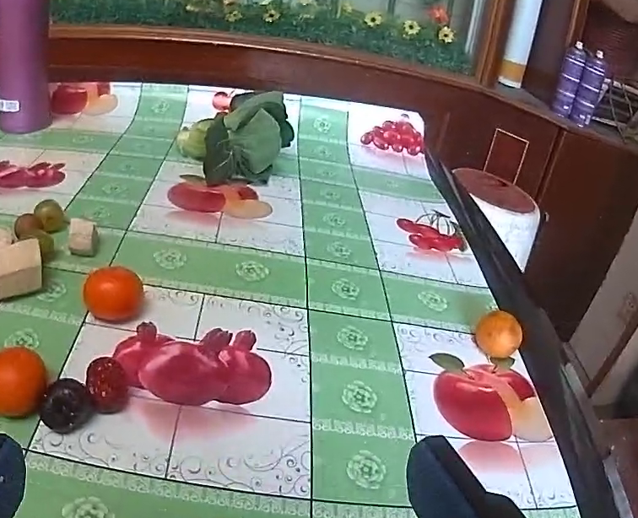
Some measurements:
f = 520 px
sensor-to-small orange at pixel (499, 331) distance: 32.6 centimeters
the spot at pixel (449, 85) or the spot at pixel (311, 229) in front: The spot at pixel (311, 229)
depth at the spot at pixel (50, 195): 39.2 centimeters
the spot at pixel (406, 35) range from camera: 131.4 centimeters
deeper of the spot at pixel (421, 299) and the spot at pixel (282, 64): The spot at pixel (282, 64)
